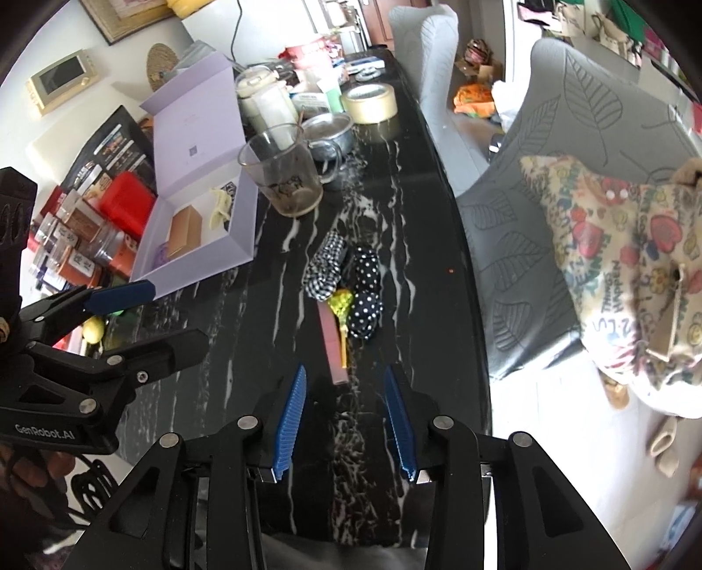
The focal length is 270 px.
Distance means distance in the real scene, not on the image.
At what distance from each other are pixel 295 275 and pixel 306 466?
0.704ft

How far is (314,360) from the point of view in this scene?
26.9cm

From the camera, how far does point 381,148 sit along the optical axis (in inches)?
15.05

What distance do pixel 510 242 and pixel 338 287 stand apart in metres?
0.303

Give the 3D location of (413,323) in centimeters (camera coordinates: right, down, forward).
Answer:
(6.6, 2.4, 25.8)

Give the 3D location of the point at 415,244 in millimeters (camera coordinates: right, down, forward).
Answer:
(79, -62, 294)

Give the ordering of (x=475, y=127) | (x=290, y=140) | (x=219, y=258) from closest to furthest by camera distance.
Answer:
(x=290, y=140) < (x=219, y=258) < (x=475, y=127)

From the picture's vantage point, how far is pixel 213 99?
1.245ft

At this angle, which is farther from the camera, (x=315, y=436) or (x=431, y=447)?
(x=315, y=436)

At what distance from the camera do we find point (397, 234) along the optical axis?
1.003ft

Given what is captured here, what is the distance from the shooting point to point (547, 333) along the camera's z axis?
28.6 cm

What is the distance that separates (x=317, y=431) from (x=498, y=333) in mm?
319

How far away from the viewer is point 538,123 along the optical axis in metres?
0.274

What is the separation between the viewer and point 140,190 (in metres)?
0.389

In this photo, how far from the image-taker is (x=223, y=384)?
0.930ft

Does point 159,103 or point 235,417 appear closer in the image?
point 235,417

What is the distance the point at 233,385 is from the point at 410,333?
0.204 metres

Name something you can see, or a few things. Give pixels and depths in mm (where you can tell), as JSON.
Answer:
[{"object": "checked scrunchie", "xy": [325, 268], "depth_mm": 268}, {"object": "yellow-green clip", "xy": [341, 307], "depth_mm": 263}, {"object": "black marble table", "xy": [421, 219], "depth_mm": 306}, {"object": "open lilac box", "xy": [198, 193], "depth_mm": 460}, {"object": "tan carton", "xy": [187, 233], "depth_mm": 361}, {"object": "glass mug", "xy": [290, 171]}]
